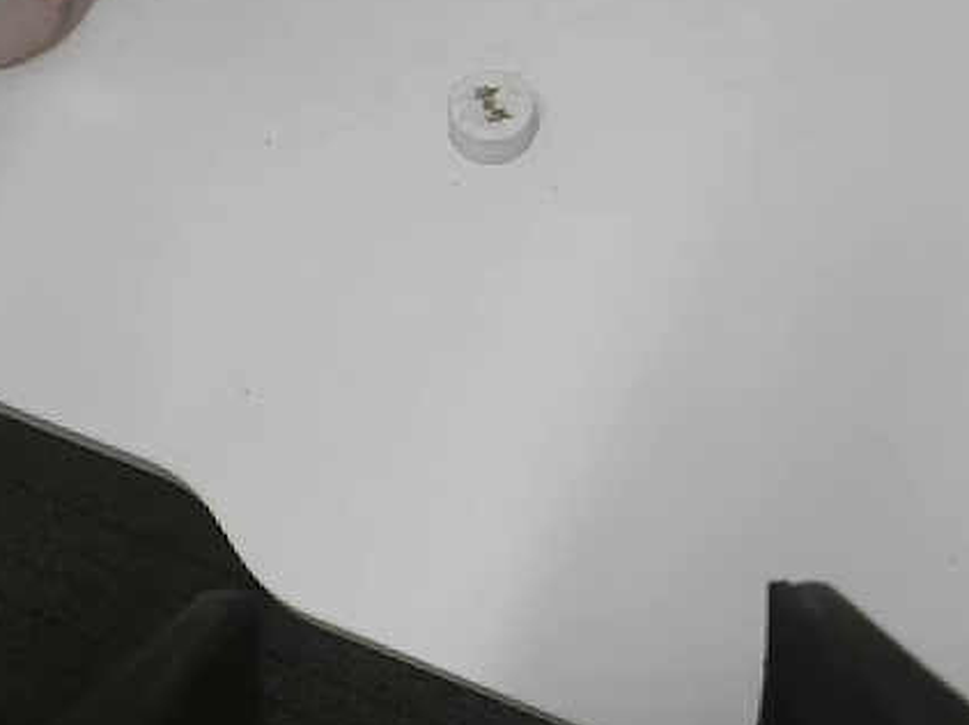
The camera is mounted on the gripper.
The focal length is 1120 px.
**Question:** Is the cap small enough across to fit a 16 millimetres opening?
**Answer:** no

